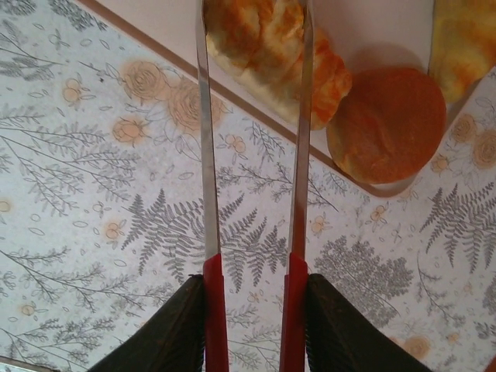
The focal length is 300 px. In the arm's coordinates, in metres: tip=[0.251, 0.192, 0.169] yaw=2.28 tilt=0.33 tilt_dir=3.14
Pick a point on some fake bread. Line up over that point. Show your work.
Fake bread: pixel (256, 39)
Where the gripper would land: (210, 187)
Offset right in the picture: about 0.028 m
Offset up in the picture: about 0.101 m
Picture right, in the arm's axes = (cos(yaw), sin(yaw)) = (cos(2.28), sin(2.28)) = (-0.651, 0.759)
Picture up, in the arm's axes = (-sin(yaw), cos(yaw)) = (-0.759, -0.651)
Move = offset right * picture right + offset up * picture up = 0.028 * (-0.651, 0.759) + 0.101 * (-0.759, -0.651) = (-0.095, -0.044) m
New position = tip + move = (0.251, 0.192) + (-0.095, -0.044) = (0.156, 0.148) m
Length of the move = sqrt((-0.095)^2 + (-0.044)^2) = 0.105 m
Lined up before the move (within 0.02 m)? 0.105 >= 0.02, so no
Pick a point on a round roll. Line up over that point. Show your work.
Round roll: pixel (387, 124)
Where the gripper would land: (210, 187)
Offset right in the picture: about 0.125 m
Offset up in the picture: about 0.049 m
Picture right, in the arm's axes = (cos(yaw), sin(yaw)) = (cos(2.28), sin(2.28)) = (-0.651, 0.759)
Picture up, in the arm's axes = (-sin(yaw), cos(yaw)) = (-0.759, -0.651)
Move = offset right * picture right + offset up * picture up = 0.125 * (-0.651, 0.759) + 0.049 * (-0.759, -0.651) = (-0.119, 0.063) m
New position = tip + move = (0.251, 0.192) + (-0.119, 0.063) = (0.132, 0.255) m
Length of the move = sqrt((-0.119)^2 + 0.063^2) = 0.135 m
Lined up before the move (within 0.02 m)? 0.135 >= 0.02, so no
